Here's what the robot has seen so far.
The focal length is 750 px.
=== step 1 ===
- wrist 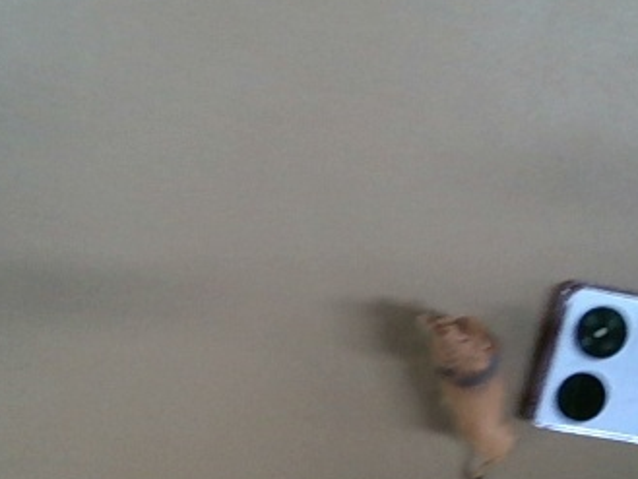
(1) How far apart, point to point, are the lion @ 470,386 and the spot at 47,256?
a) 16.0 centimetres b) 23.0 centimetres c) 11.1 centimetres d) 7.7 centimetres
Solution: b
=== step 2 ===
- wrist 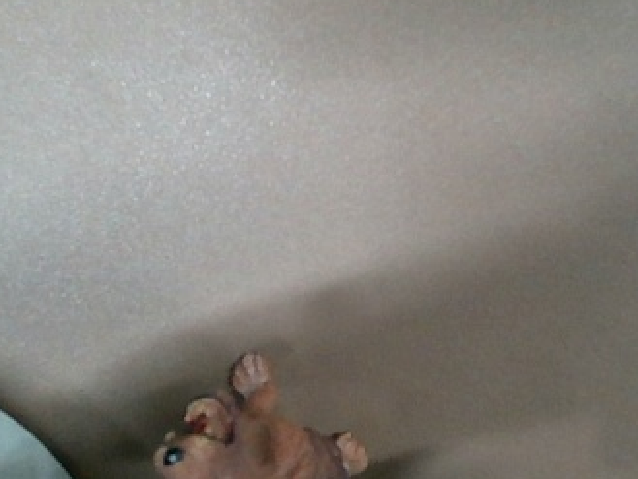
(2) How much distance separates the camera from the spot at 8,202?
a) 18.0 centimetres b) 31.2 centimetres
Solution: a
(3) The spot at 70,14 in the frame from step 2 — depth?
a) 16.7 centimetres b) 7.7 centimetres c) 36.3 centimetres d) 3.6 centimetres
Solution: a
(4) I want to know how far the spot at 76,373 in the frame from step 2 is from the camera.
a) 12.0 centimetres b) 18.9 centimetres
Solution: b
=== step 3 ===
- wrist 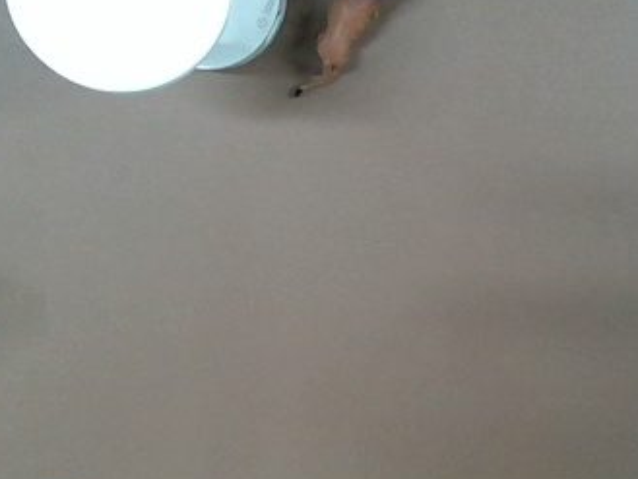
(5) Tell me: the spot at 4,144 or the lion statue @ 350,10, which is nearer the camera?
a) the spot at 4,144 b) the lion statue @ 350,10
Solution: b
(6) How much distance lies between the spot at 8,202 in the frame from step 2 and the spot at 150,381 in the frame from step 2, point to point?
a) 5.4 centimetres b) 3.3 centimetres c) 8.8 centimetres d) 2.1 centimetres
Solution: a
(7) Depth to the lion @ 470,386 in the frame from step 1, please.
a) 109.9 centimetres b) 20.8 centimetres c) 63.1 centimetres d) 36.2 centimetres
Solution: d
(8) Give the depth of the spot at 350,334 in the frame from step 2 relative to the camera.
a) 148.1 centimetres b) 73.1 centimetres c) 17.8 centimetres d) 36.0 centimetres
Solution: c
